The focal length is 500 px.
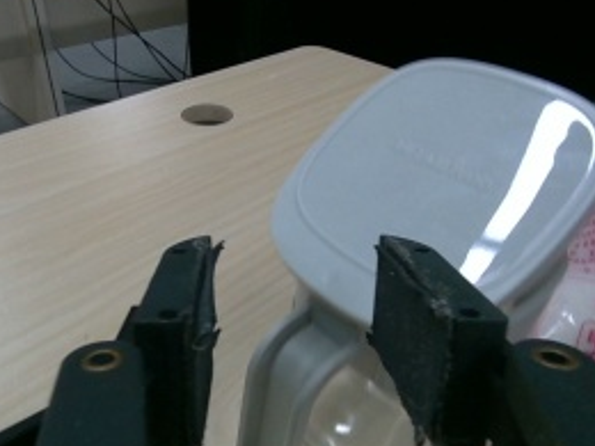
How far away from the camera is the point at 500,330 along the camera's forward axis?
0.241ft

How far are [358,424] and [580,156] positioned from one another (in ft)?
0.465

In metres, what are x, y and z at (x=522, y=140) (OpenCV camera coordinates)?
(0.066, -0.024, 0.153)

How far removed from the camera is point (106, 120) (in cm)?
44.7

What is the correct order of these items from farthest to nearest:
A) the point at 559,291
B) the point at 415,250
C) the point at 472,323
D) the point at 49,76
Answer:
1. the point at 49,76
2. the point at 559,291
3. the point at 415,250
4. the point at 472,323

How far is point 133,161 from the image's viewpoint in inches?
15.35

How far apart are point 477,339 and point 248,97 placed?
470 millimetres

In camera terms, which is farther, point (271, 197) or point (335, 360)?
point (271, 197)

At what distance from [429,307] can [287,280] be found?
21.6 centimetres

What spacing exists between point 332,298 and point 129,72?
2029mm

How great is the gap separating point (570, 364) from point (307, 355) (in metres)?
0.079

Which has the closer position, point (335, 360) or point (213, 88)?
point (335, 360)

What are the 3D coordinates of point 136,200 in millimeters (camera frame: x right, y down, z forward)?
(-115, -16, 347)

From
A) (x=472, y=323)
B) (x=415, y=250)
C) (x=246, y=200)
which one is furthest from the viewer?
(x=246, y=200)

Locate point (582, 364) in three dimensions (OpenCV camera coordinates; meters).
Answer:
(0.038, 0.019, 0.069)

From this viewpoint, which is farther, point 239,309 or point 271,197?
point 271,197

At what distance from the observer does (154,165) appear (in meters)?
0.386

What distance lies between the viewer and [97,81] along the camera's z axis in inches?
76.53

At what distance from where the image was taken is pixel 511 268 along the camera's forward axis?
112 millimetres

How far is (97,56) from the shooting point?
1.925 m

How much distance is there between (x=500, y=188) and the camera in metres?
0.146

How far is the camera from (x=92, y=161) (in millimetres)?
385

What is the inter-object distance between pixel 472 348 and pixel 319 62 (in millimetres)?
583
